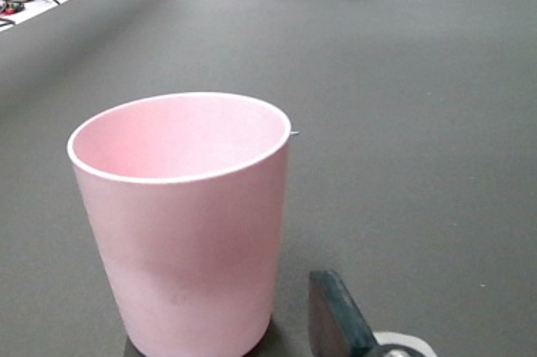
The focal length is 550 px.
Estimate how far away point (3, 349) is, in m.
0.21
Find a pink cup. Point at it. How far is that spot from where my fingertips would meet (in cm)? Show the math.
Where the fingertips would meet: pixel (154, 311), depth ≈ 16.4 cm
Pink cup: pixel (166, 264), depth ≈ 17.0 cm
Forward = object depth - fingertip depth = 17.0 - 16.4 = 0.6 cm
Right of the fingertips ≈ 0.3 cm
Down from the fingertips ≈ -1.3 cm
Distance = √(forward² + right² + down²) = √(0.6² + 0.3² + (-1.3)²) = 1.5 cm
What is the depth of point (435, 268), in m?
0.23
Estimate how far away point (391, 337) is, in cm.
19.2
